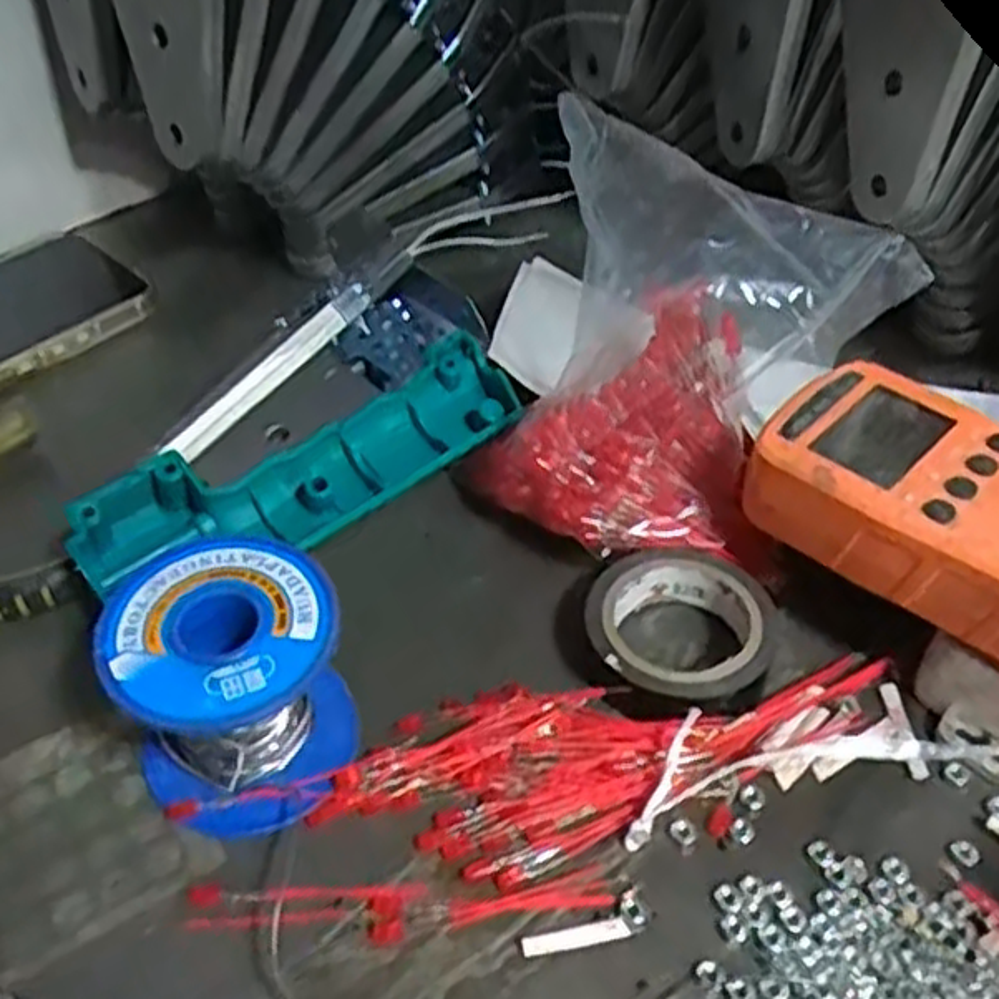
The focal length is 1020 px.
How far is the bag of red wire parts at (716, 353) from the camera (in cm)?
35.3
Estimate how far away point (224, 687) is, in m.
0.265
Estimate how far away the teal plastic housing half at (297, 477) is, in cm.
36.5
